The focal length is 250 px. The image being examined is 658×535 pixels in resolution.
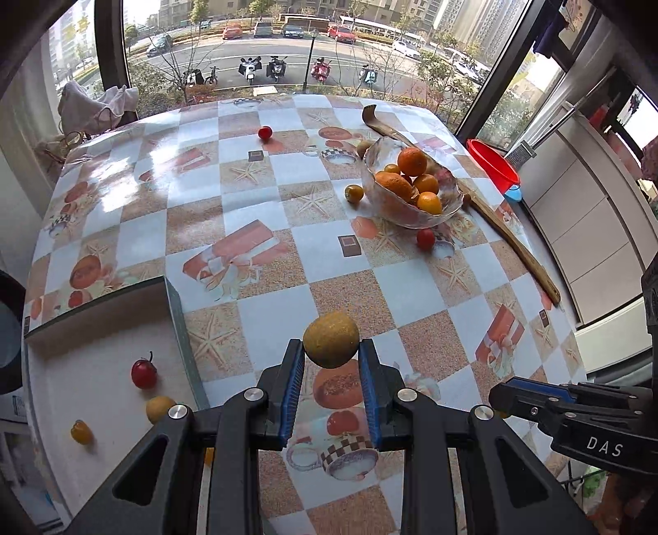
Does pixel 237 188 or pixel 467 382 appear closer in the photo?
pixel 467 382

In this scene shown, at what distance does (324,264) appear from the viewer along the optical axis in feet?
0.803

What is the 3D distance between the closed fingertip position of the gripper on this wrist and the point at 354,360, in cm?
8.8

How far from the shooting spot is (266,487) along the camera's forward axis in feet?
0.484

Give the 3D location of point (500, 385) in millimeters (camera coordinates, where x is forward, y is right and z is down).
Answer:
(129, 111, 68)

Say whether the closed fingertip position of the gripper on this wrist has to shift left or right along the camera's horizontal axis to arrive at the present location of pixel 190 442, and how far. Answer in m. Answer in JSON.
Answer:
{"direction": "left", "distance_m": 0.043}

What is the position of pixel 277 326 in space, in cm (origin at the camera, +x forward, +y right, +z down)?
(21.0, -4.6, 3.8)

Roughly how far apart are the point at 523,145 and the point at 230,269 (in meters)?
1.710

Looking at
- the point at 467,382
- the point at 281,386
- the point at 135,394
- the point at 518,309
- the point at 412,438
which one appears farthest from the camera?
the point at 518,309

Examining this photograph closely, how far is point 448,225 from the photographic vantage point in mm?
308

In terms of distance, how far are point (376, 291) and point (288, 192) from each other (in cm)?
15.0

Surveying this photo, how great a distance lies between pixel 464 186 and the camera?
34.5cm

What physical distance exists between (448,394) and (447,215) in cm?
18.7

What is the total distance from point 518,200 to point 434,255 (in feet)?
4.907

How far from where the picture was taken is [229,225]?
0.243 meters

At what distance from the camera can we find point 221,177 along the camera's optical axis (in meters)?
0.269

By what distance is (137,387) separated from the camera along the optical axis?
0.507 ft

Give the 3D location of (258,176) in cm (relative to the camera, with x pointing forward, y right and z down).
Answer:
(27.9, -8.7, -12.6)

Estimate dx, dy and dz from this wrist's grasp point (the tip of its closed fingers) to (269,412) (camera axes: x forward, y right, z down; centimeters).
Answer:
(-5.6, -2.0, 0.9)

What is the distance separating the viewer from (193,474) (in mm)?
50

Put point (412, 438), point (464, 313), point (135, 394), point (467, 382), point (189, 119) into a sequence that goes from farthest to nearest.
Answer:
point (189, 119)
point (464, 313)
point (467, 382)
point (135, 394)
point (412, 438)

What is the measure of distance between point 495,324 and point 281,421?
11.08 inches

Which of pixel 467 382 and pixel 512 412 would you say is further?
pixel 467 382

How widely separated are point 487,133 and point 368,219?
1.909 m

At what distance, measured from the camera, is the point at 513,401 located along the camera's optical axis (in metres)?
0.115

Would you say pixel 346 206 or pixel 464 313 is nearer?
pixel 464 313

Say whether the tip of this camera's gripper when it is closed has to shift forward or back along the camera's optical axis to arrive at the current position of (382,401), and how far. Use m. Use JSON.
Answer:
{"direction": "back", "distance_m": 0.053}
